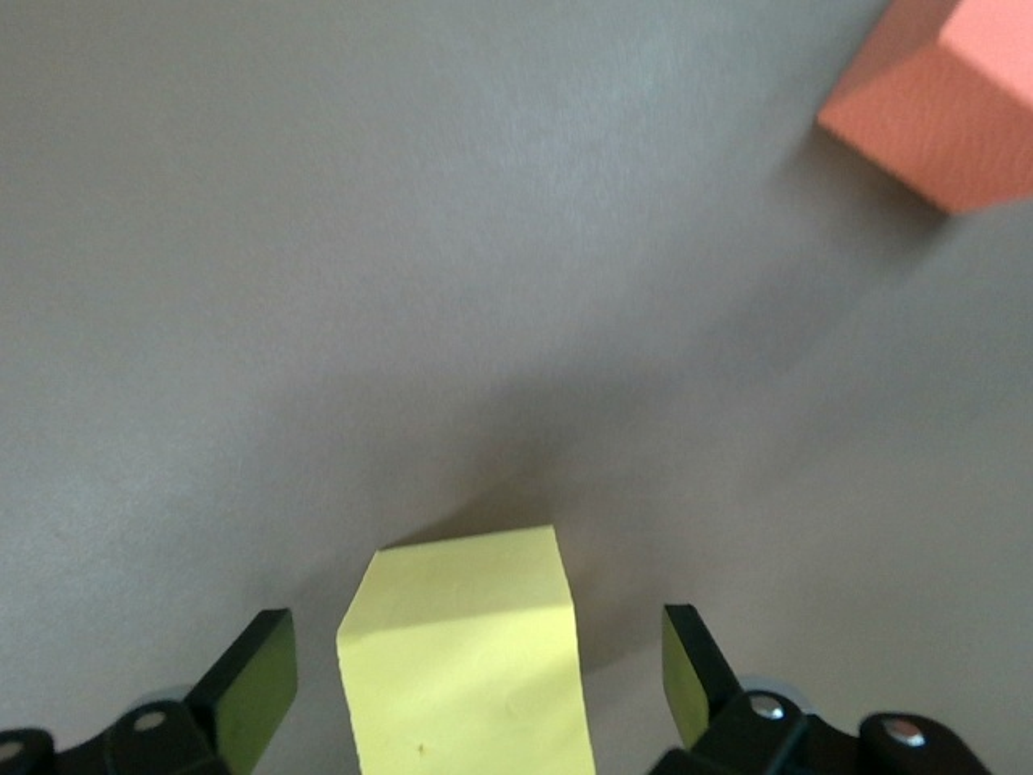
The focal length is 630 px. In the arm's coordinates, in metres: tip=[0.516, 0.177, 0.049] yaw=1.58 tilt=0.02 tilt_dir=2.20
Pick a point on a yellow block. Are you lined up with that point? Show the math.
Yellow block: at (465, 659)
Where the gripper would land: (480, 600)
Error right in the picture: about -0.004 m
Error up in the picture: about -0.013 m
Picture right, in the arm's axes = (cos(yaw), sin(yaw)) = (cos(1.58), sin(1.58)) = (-0.009, 1.000)
Picture up, in the arm's axes = (-sin(yaw), cos(yaw)) = (-1.000, -0.009)
Move = error right * picture right + error up * picture up = -0.004 * (-0.009, 1.000) + (-0.013) * (-1.000, -0.009) = (0.013, -0.004) m
Target = tip + move = (0.516, 0.177) + (0.013, -0.004) = (0.529, 0.173) m
Length of the move = sqrt(0.013^2 + (-0.004)^2) = 0.014 m
Lined up (within 0.02 m)? 0.014 < 0.02, so yes
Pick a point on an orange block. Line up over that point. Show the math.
Orange block: at (946, 105)
Where the gripper would land: (480, 600)
Error right in the picture: about 0.129 m
Error up in the picture: about 0.135 m
Picture right, in the arm's axes = (cos(yaw), sin(yaw)) = (cos(1.58), sin(1.58)) = (-0.009, 1.000)
Picture up, in the arm's axes = (-sin(yaw), cos(yaw)) = (-1.000, -0.009)
Move = error right * picture right + error up * picture up = 0.129 * (-0.009, 1.000) + 0.135 * (-1.000, -0.009) = (-0.136, 0.128) m
Target = tip + move = (0.516, 0.177) + (-0.136, 0.128) = (0.380, 0.305) m
Length of the move = sqrt((-0.136)^2 + 0.128^2) = 0.187 m
Lined up before the move (within 0.02 m)? 0.187 >= 0.02, so no
